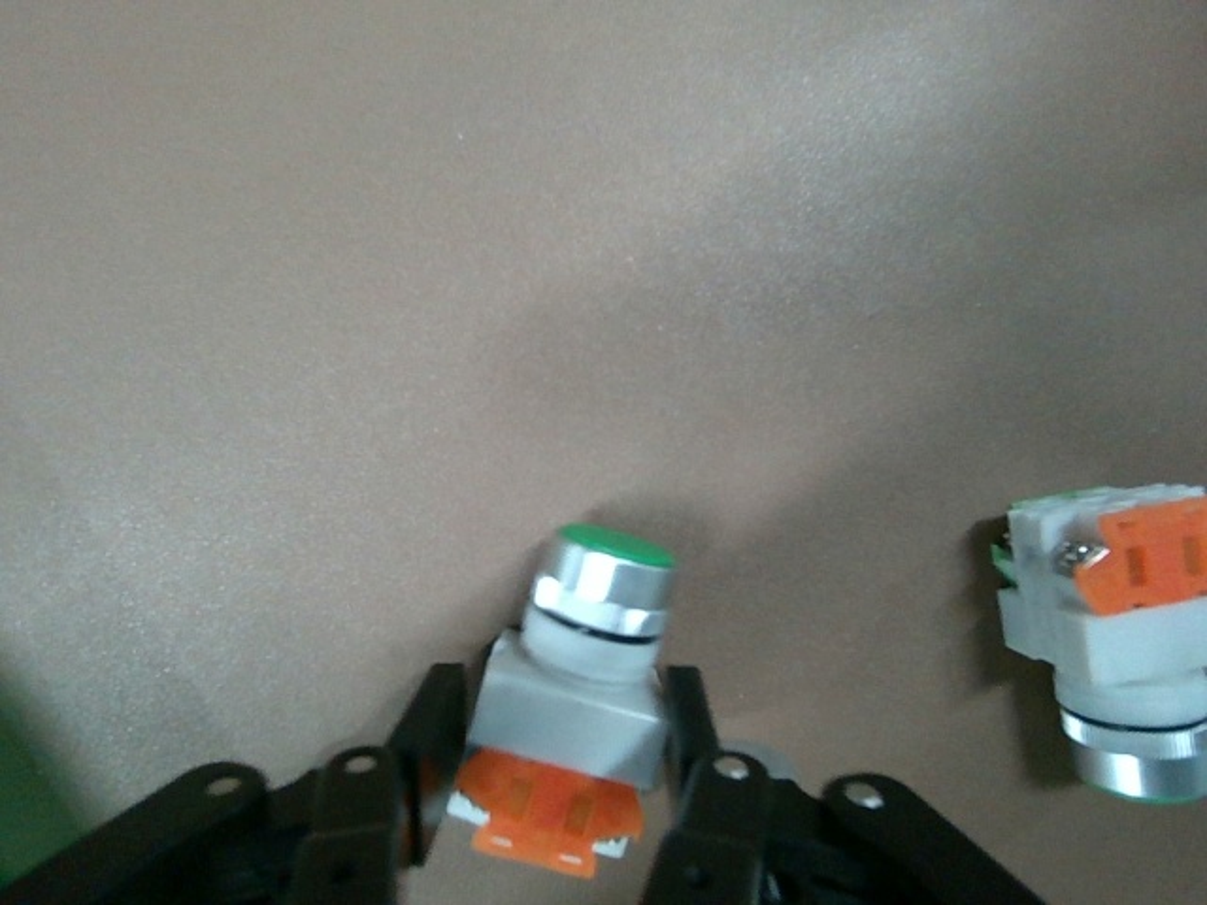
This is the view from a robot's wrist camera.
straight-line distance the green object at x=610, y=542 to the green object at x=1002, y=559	9.3 cm
